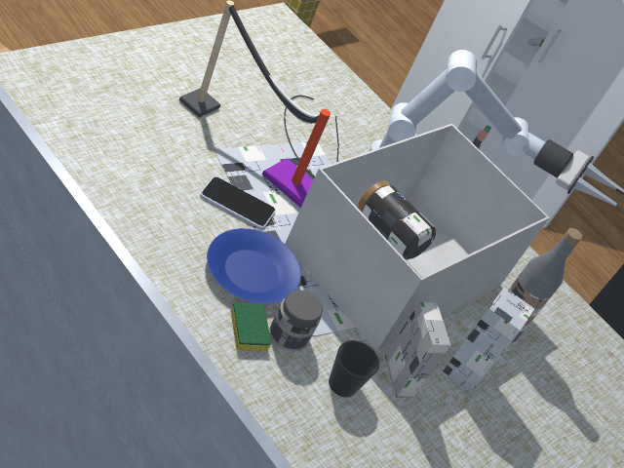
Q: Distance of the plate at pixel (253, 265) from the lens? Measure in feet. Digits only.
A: 6.0
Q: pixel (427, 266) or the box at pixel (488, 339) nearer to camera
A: box at pixel (488, 339)
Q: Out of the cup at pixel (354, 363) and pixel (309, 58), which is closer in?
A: cup at pixel (354, 363)
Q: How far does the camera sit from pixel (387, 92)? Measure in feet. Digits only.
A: 12.6
